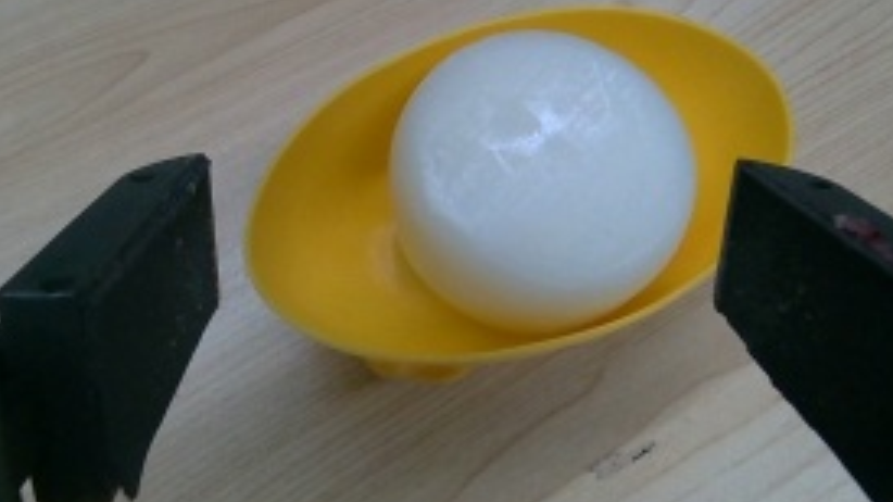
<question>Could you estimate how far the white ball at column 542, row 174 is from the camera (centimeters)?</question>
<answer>Approximately 14.2 centimeters.</answer>
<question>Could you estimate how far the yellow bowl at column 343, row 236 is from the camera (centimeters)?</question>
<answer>Approximately 17.1 centimeters.</answer>
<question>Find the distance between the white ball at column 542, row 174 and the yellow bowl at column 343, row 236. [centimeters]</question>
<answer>Approximately 5.4 centimeters.</answer>
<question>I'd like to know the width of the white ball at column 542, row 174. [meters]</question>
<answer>Approximately 0.062 meters.</answer>
